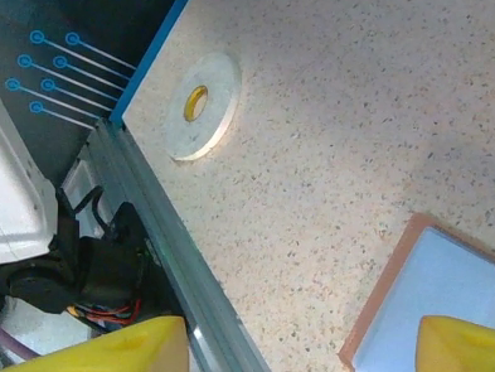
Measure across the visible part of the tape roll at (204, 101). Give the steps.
Real size: about 12.1 cm
Edge pixels: (174, 158), (230, 57)
Size in the image = sqrt((230 - 174)^2 + (158 - 57)^2) = 115 px
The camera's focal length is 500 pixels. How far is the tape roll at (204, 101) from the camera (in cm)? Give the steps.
Distance from the camera = focal length * real size / size in the image = 500 * 12.1 / 115 = 52.6 cm
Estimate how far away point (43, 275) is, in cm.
40.2
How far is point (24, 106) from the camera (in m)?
0.677
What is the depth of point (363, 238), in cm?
32.9
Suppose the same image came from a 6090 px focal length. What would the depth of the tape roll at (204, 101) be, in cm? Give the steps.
Distance from the camera = focal length * real size / size in the image = 6090 * 12.1 / 115 = 640.8 cm
